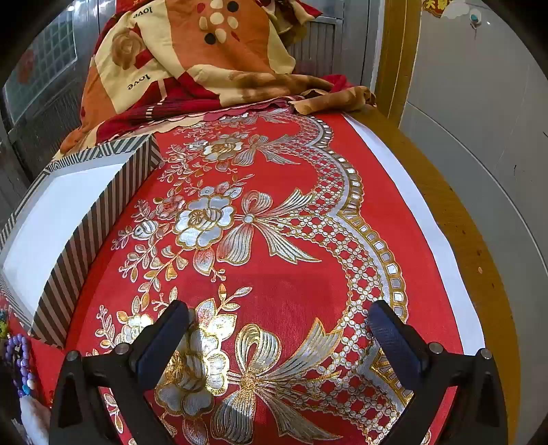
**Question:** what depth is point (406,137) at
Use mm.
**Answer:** 249 mm

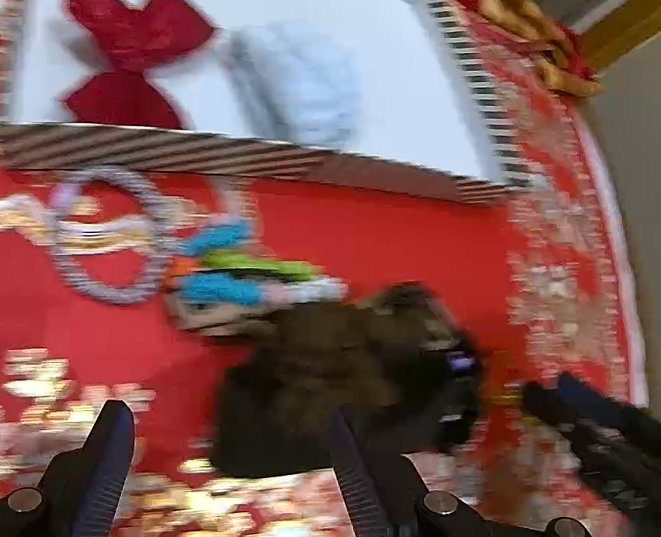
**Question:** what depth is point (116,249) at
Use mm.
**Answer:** 179 mm

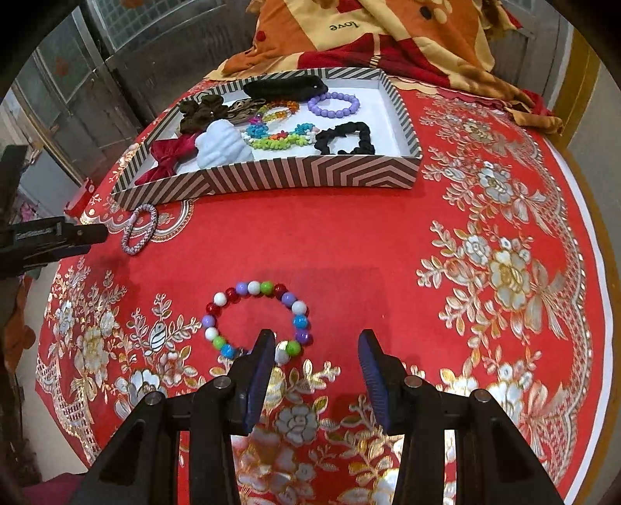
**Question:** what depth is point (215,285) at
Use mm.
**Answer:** 172 mm

